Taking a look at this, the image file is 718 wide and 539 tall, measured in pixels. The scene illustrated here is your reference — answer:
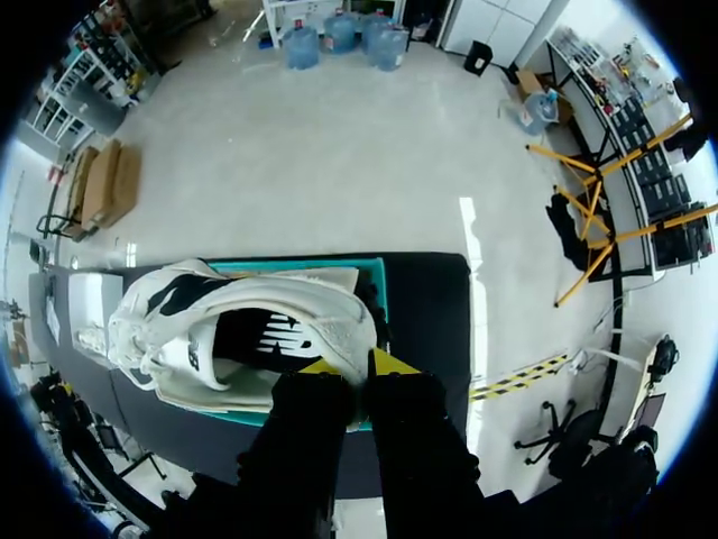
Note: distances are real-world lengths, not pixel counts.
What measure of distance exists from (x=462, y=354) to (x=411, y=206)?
101.6cm

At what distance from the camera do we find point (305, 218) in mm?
1311

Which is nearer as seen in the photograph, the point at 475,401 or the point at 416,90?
the point at 475,401

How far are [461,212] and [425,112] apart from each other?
80.9cm

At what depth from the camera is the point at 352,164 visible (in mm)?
1360

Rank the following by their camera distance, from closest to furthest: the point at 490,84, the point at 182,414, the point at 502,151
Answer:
the point at 182,414
the point at 502,151
the point at 490,84

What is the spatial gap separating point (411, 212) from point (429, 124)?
727mm

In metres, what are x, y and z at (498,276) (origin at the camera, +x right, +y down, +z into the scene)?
(0.866, 0.074, 1.319)

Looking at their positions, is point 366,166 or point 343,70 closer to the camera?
point 366,166

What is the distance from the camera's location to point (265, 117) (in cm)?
138.8

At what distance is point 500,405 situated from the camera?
4.046 ft

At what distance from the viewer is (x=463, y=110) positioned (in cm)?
146.6

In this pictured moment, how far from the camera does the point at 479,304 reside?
129.8 cm

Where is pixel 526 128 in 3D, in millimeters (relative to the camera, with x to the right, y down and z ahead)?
(1448, -1190, 1443)

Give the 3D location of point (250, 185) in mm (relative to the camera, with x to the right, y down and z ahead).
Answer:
(-690, -496, 1322)

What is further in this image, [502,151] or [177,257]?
[502,151]

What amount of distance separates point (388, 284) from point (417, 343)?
145mm

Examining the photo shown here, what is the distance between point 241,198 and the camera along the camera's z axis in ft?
4.300

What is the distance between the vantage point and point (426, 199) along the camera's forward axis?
1.353m

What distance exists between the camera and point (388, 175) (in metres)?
1.360

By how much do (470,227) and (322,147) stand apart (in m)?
1.052

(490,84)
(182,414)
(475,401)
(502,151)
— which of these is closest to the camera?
(182,414)

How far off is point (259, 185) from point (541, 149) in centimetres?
222.4
